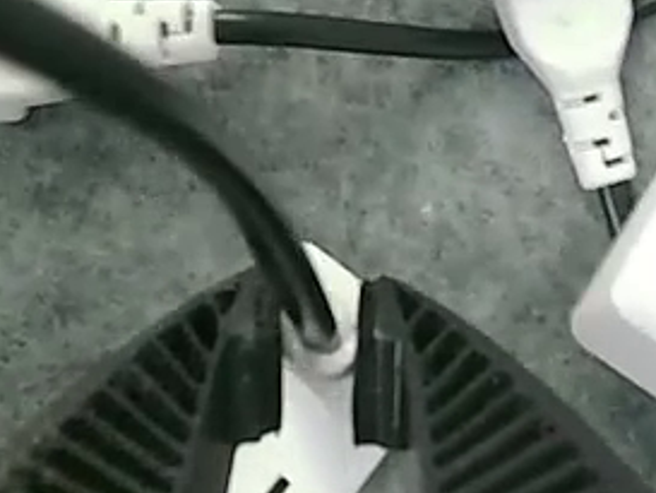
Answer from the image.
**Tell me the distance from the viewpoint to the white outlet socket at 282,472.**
162 millimeters

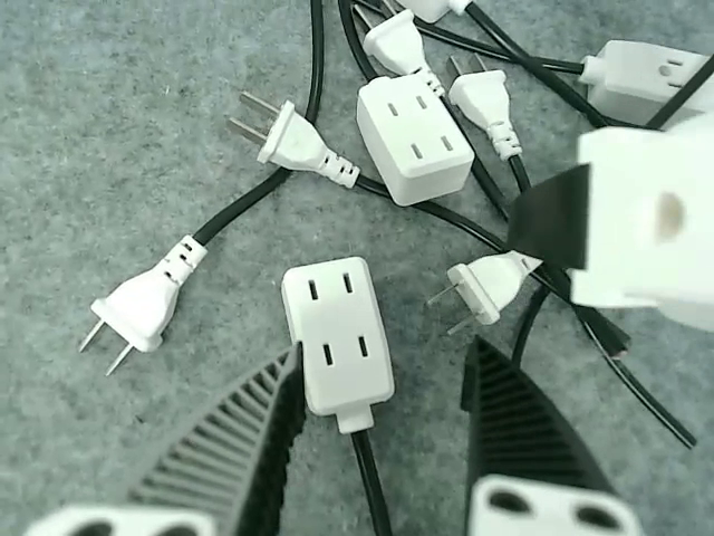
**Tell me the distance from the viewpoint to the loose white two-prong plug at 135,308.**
145 millimeters

